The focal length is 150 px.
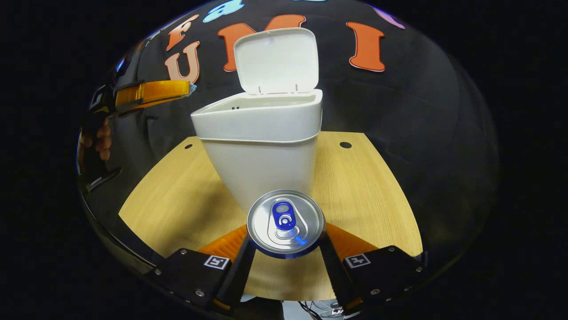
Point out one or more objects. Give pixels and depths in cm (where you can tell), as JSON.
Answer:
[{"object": "pop can", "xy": [285, 222], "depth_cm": 11.5}, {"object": "white bin", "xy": [258, 147]}, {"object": "wooden desktop", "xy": [368, 196], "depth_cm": 34.1}]

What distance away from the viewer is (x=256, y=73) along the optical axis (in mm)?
261

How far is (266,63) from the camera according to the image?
0.779 feet

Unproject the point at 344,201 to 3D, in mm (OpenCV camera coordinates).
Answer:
(155, 78, 339)

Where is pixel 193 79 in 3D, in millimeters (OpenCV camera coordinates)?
(-442, -533, 475)

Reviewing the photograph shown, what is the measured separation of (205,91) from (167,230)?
0.70 meters

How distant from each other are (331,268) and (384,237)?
26.7 cm

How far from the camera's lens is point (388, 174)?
0.40 m

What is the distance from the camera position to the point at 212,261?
67mm

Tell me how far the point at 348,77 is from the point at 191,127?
83.2 cm

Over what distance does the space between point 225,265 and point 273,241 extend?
0.05 meters

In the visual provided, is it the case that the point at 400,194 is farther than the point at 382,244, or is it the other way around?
the point at 400,194

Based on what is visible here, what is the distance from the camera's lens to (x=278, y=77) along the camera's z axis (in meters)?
0.27

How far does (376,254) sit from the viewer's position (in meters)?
0.07

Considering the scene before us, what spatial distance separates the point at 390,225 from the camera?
10.19 inches

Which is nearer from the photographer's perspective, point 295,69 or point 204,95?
point 295,69

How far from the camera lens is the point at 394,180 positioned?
1.218ft

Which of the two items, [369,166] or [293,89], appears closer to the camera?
[293,89]
